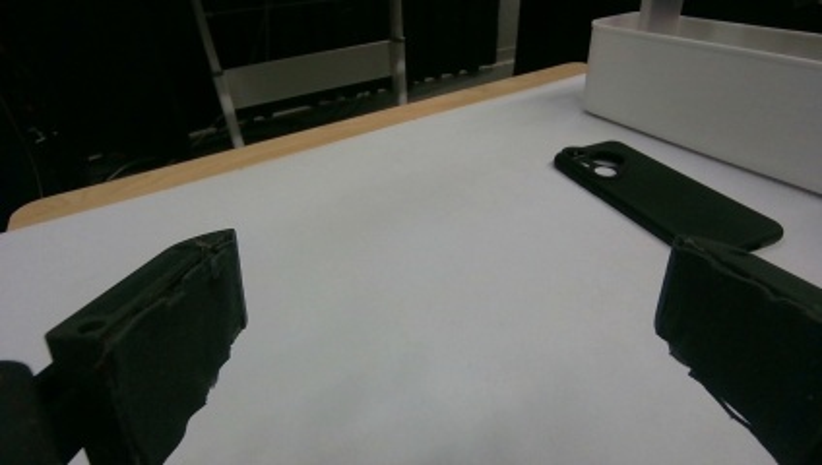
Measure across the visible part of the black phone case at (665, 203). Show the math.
True size ≈ 16.1 cm
Opposite edges: (562, 151), (754, 249)
Size in pixels = √((754 − 562)² + (249 − 151)²) = 216 px
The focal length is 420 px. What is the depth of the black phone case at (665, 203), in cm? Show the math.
Distance from the camera = focal length × true size ÷ size in pixels = 420 × 16.1 ÷ 216 = 31.3 cm
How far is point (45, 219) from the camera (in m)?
0.376
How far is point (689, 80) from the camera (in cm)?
37.3
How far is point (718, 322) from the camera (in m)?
0.075
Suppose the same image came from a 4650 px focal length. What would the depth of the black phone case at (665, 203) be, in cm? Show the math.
Distance from the camera = focal length × true size ÷ size in pixels = 4650 × 16.1 ÷ 216 = 346.6 cm
